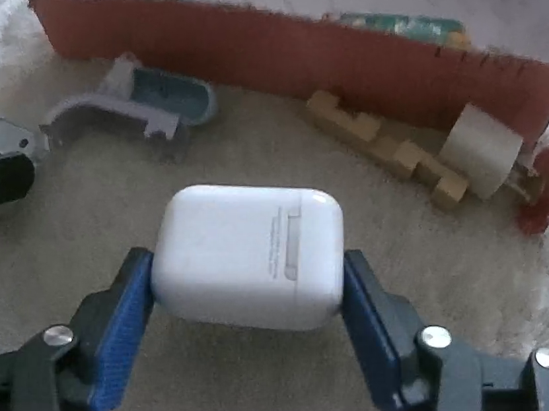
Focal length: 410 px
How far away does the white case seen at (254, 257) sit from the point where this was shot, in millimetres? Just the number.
104
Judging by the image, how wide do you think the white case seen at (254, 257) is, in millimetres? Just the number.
51
